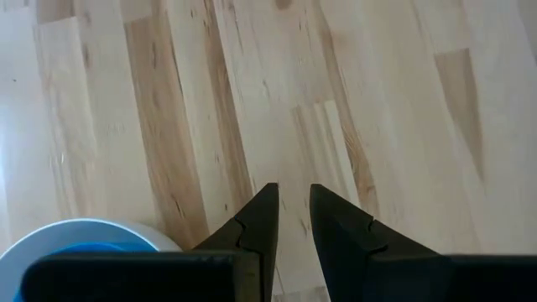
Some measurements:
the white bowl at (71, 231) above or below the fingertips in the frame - below
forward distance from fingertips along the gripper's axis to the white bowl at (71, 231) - 6.4 cm
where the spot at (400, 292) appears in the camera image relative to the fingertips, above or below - below
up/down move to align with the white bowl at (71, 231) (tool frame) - down by 6.1 cm
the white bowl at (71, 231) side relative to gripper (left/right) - left
